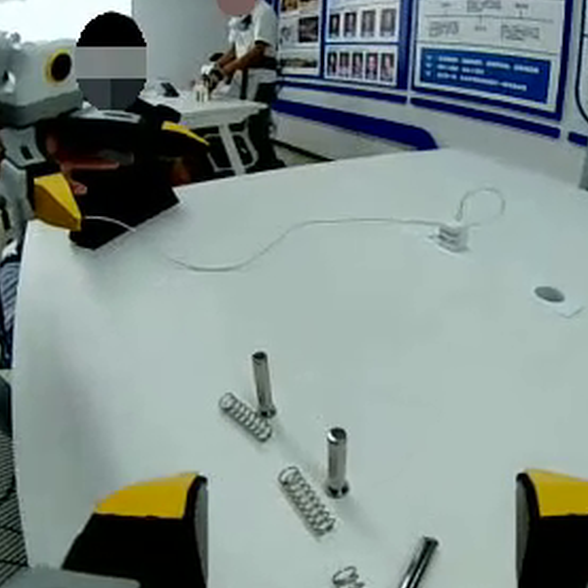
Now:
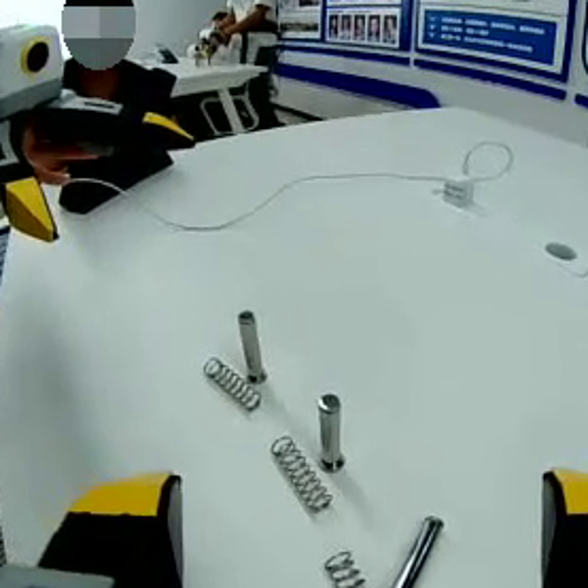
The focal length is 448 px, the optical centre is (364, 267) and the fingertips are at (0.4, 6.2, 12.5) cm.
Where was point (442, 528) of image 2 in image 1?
[437, 547]
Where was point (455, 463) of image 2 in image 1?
[448, 489]
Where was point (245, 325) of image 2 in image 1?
[258, 365]
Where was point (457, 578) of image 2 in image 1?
out of view
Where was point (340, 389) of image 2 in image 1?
[346, 423]
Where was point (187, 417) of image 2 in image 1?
[203, 446]
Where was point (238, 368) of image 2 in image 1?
[251, 403]
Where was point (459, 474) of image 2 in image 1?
[452, 497]
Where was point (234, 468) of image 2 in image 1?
[248, 493]
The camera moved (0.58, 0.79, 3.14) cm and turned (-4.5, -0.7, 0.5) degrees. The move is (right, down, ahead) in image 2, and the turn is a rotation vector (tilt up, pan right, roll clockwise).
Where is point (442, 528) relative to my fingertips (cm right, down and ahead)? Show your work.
In image 1: (437, 547)
Lens distortion: too large to triangulate
Estimated depth: about 21.9 cm
Right of the camera: about 4.4 cm
Down from the camera: about 14.7 cm
Offset = (right, down, depth) - fingertips = (4.4, 14.7, 21.9) - (0.4, 6.2, 12.5) = (4.0, 8.5, 9.4) cm
Between the fingers? no
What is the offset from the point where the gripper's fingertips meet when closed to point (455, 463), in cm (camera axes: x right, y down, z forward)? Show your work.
In image 1: (448, 489)
Lens distortion: too large to triangulate
Estimated depth: about 25.8 cm
Right of the camera: about 5.7 cm
Down from the camera: about 12.3 cm
Offset = (right, down, depth) - fingertips = (5.7, 12.3, 25.8) - (0.4, 6.2, 12.5) = (5.3, 6.1, 13.3) cm
Between the fingers? no
